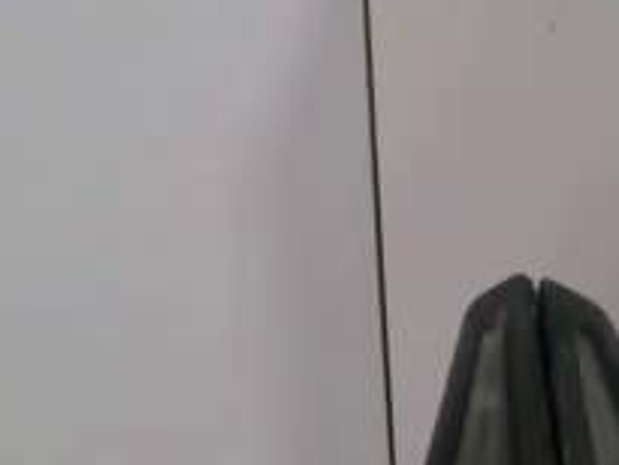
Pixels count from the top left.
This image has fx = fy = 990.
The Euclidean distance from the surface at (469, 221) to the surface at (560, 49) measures 9 centimeters.
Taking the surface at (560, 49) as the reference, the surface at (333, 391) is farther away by 41 centimeters.
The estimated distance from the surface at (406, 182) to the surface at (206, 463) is 52 centimeters.
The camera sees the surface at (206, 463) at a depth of 89 centimeters.
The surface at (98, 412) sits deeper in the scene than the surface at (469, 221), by 41 centimeters.
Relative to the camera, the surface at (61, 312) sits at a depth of 79 centimeters.
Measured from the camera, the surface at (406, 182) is 45 centimeters away.
